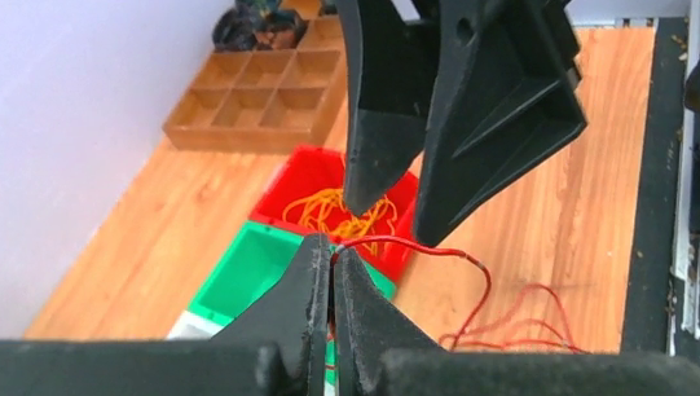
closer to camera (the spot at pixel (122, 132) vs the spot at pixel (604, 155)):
the spot at pixel (604, 155)
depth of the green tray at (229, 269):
24 inches
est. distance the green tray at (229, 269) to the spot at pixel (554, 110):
18 inches
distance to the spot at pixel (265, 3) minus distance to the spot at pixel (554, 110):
30 inches
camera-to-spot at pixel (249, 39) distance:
36 inches
